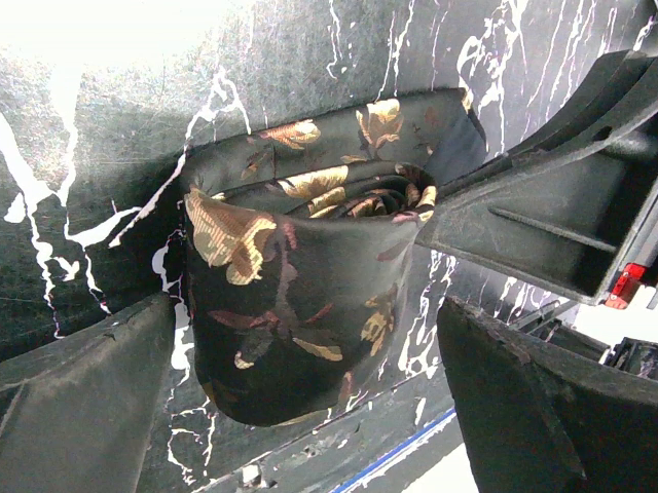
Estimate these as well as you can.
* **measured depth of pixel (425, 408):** 13.8 in
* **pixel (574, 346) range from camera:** 18.0 in
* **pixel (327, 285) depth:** 4.6 in
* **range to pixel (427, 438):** 14.6 in
